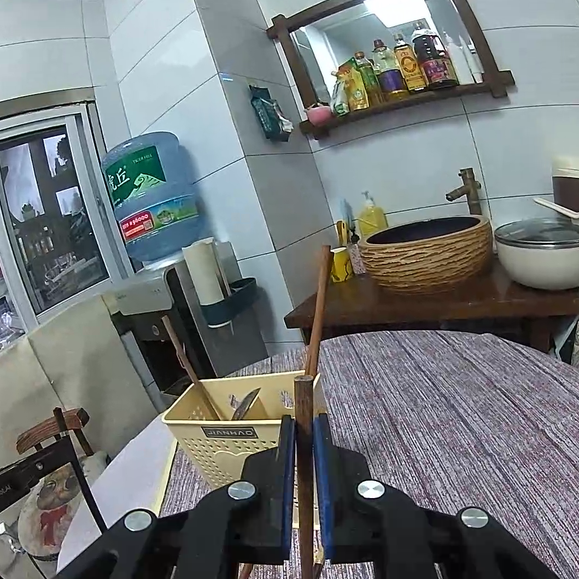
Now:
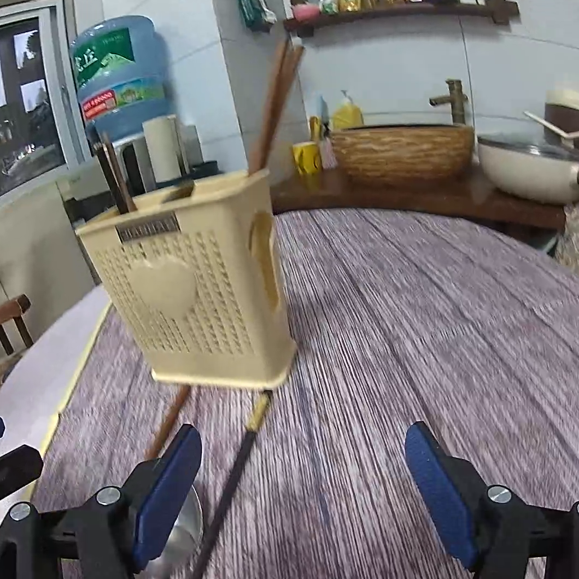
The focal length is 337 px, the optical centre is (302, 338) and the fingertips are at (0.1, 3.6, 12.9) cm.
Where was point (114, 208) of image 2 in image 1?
[185, 381]
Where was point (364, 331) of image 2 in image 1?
[403, 474]
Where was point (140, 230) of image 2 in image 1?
[224, 433]
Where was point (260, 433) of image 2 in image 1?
[325, 565]
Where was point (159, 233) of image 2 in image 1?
[240, 437]
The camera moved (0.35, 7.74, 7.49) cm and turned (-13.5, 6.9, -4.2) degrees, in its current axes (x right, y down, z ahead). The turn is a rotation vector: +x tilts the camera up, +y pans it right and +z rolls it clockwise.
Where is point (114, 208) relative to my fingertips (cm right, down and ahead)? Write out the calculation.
Same point in image 1: (185, 381)
Lens distortion: too large to triangulate
Depth ~ 24.1 cm
Right of the camera ~ -16.1 cm
Down from the camera ~ -11.1 cm
Offset = (right, down, depth) - fingertips = (-16.1, -11.1, 24.1) - (0.1, 3.6, 12.9) = (-16.2, -14.7, 11.2) cm
Between the fingers? no
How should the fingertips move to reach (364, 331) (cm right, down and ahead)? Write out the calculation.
Same point in image 1: (403, 474)
Lens distortion: too large to triangulate
Depth ~ 30.0 cm
Right of the camera ~ 5.7 cm
Down from the camera ~ -0.6 cm
Offset = (right, down, depth) - fingertips = (5.7, -0.6, 30.0) - (0.1, 3.6, 12.9) = (5.6, -4.2, 17.1) cm
Between the fingers? no
